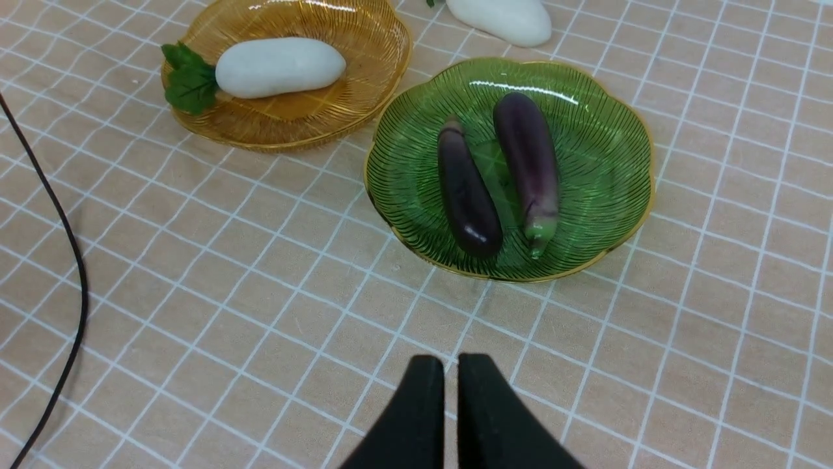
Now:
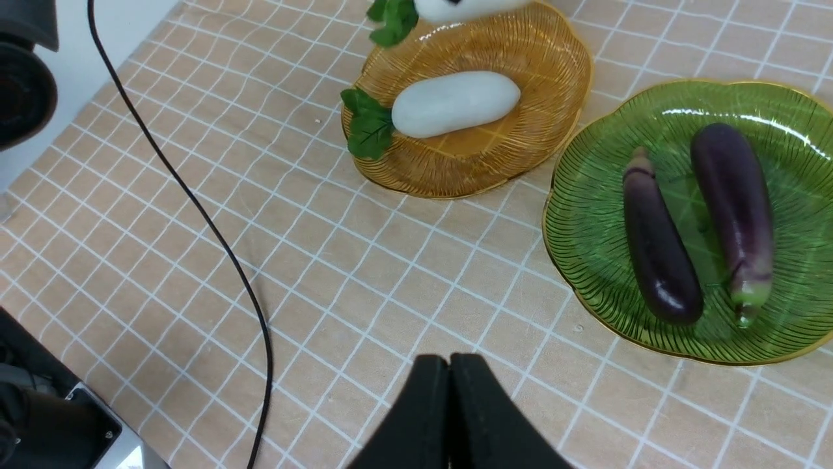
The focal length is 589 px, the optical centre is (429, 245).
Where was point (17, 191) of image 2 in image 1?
out of view
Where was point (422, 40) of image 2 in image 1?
[253, 11]
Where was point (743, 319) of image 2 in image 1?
[534, 250]
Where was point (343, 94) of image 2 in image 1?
[165, 49]
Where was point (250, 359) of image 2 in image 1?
[41, 315]
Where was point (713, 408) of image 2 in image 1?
[511, 328]
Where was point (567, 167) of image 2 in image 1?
[389, 127]
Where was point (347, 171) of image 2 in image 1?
[164, 128]
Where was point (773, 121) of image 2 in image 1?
[559, 94]
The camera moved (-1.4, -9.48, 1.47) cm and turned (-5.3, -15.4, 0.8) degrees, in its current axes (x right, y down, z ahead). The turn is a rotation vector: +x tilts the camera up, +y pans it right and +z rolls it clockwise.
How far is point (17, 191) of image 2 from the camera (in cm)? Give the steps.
Same point in image 1: out of view, so can't triangulate
Depth by eye ≈ 77.9 cm
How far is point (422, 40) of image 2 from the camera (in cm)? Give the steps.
Same point in image 1: (253, 11)
Lens distortion: small
With the camera's turn undone = (253, 11) rotated by (5.3, 15.4, -0.8) degrees = (409, -41)
Shift in y = -41 - 40 = -81 px
Pixels from centre = -41 - 245 = -286 px
Depth = (focal length × move down - pixels from centre × move ahead) / shift = (589 × (-9.48) - (-286) × 1.47) / (-81) = (-5583.72 - (-420.42)) / (-81) = -5163.3 / (-81) = 63.7 cm
